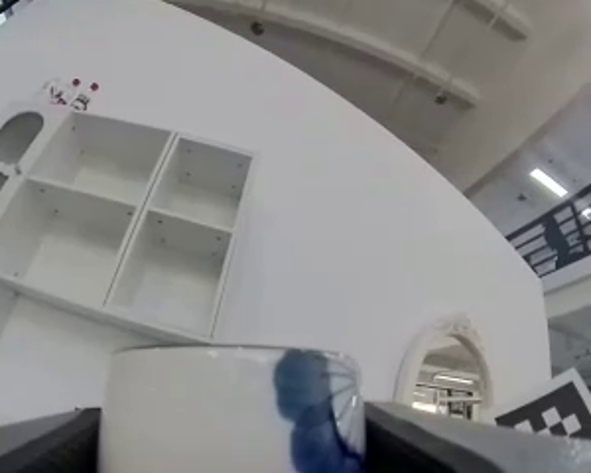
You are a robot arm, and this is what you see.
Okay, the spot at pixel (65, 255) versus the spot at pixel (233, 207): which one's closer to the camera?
the spot at pixel (65, 255)
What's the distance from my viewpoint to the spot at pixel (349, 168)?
approximately 1.54 m
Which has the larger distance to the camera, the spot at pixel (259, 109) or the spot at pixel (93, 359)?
the spot at pixel (259, 109)
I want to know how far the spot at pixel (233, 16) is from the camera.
approximately 4.28 m
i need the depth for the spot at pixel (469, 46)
approximately 4.58 m
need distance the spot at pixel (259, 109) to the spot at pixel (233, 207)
approximately 0.67 m
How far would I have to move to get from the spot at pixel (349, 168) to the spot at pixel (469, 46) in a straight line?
approximately 5.08 m
